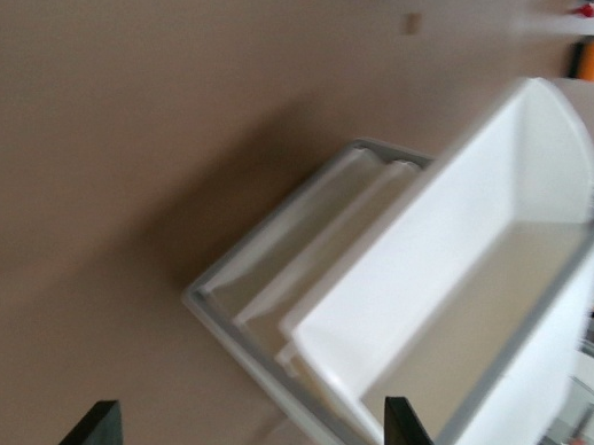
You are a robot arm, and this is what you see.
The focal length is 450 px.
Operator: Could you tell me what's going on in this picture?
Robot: A blurry close-up shows a small white drawer unit with grey edges on a brown surface, with one drawer pulled open.
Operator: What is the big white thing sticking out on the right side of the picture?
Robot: An open drawer
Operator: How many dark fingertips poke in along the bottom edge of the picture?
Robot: Two
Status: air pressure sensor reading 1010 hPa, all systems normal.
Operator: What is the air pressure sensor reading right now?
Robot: The air pressure sensor reads 1010 hPa.
Operator: How far into the scene is the spot at pixel (146, 154), counting from the camera in centimeters? No need to be exact.
Robot: 38 cm
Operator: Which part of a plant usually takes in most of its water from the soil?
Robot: The roots
Operator: For the log: distance between the drawer @ (452, 291) and the spot at pixel (130, 246) in centimeters? No need to be exact.
Robot: 29 cm
